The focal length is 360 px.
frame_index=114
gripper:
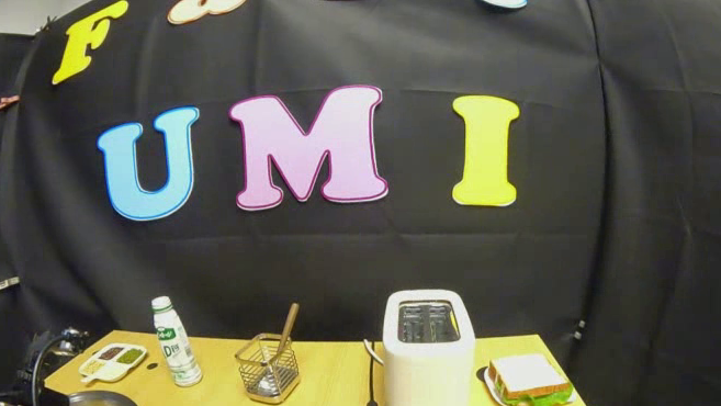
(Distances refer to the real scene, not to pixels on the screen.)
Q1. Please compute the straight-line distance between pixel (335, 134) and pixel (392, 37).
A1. 323 mm.

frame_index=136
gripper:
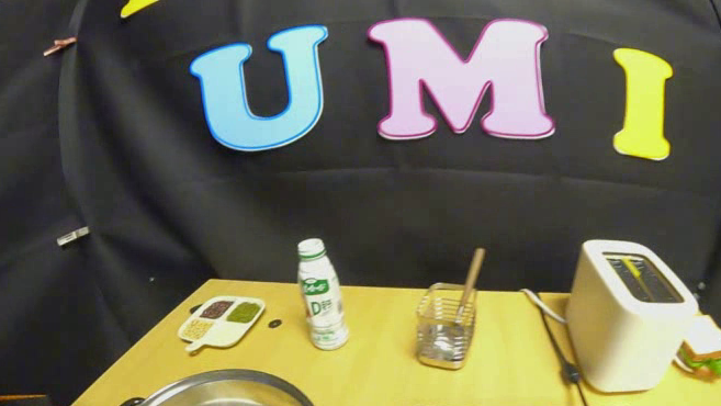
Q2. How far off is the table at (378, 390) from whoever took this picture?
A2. 437 mm.

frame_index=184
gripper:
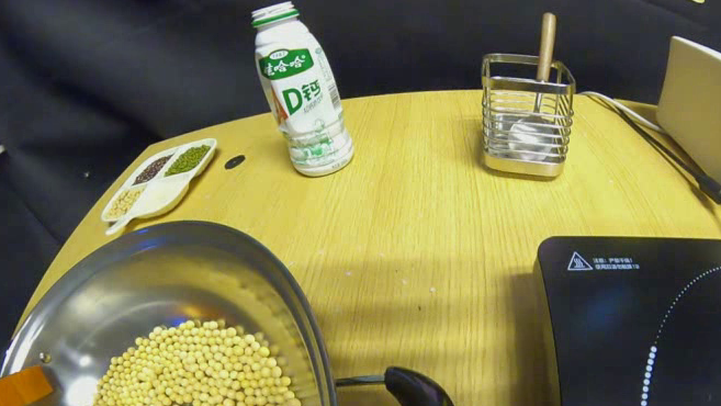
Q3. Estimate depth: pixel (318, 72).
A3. 298 mm.

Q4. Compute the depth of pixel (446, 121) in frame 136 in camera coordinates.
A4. 701 mm.

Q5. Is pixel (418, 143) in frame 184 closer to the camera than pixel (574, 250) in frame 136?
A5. Yes.

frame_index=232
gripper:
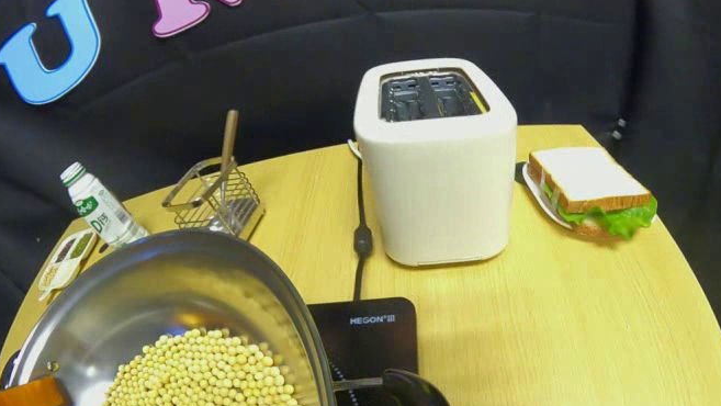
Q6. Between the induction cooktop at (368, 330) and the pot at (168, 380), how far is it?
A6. 149 mm.

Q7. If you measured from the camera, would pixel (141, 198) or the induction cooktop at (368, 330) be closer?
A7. The induction cooktop at (368, 330).

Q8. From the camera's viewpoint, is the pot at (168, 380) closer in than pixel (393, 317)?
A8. Yes.

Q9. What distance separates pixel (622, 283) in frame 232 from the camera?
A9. 254 mm.

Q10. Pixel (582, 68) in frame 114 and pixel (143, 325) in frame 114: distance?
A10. 1493 mm.

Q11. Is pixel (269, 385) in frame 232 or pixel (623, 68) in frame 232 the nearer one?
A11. Pixel (269, 385) in frame 232.

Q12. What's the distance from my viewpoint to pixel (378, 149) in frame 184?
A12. 383 mm.

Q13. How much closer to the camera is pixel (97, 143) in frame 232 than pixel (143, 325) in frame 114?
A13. 197 mm.

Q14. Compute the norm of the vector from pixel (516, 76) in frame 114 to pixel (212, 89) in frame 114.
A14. 752 mm.

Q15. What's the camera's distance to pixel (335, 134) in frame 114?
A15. 811 mm.

